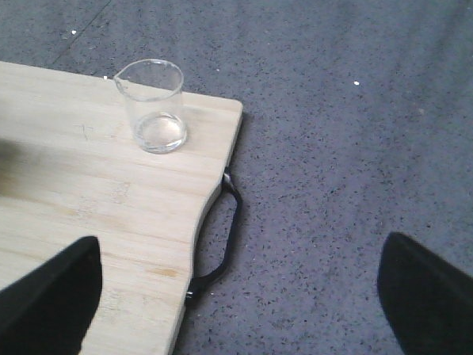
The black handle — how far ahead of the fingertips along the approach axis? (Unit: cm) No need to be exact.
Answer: 11
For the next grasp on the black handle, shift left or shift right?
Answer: left
